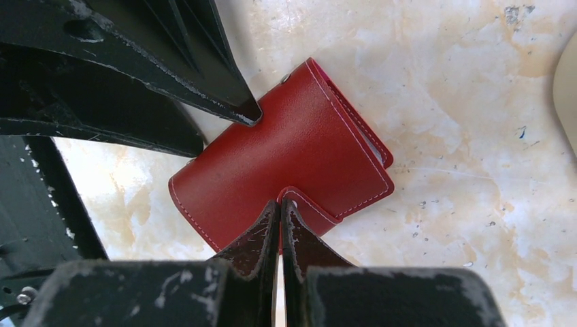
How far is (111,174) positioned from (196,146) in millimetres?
71

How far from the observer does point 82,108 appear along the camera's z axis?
122 mm

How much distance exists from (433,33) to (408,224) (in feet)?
0.34

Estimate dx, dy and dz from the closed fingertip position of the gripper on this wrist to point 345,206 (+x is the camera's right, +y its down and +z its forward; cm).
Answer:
(3.3, 0.0, 0.2)

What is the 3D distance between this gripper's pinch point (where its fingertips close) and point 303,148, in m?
0.03

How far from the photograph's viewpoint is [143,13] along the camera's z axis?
0.10m

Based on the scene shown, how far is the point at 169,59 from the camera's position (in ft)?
0.33

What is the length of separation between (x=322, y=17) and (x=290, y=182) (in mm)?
83

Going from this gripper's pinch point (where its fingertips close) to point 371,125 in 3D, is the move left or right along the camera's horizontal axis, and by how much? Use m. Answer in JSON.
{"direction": "right", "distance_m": 0.048}

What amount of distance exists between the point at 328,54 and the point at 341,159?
2.13 inches

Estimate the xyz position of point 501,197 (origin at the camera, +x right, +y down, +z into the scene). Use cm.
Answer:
(12.0, 1.8, 16.4)

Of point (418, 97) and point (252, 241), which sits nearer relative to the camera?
point (252, 241)

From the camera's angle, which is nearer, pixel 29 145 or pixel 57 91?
pixel 57 91

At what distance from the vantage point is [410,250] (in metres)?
0.18

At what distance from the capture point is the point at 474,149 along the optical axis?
0.514 ft

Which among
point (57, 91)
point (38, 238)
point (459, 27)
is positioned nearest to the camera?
point (57, 91)

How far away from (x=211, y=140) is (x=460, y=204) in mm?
150

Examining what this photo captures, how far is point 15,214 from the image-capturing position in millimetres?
208

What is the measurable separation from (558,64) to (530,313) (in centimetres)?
15.4

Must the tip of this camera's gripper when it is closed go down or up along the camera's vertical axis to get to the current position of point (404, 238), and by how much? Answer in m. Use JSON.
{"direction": "down", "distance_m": 0.024}

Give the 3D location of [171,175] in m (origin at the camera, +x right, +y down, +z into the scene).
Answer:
(-0.074, 0.006, 0.185)

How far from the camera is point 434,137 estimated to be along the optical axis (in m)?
0.16

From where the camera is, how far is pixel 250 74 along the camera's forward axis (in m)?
0.16

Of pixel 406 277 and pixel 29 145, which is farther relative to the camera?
pixel 29 145

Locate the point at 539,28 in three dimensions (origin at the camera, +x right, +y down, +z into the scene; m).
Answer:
(0.115, -0.063, 0.134)

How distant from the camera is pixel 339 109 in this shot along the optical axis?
0.446ft

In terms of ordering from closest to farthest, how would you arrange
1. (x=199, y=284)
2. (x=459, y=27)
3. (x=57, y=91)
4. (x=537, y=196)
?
1. (x=199, y=284)
2. (x=57, y=91)
3. (x=459, y=27)
4. (x=537, y=196)
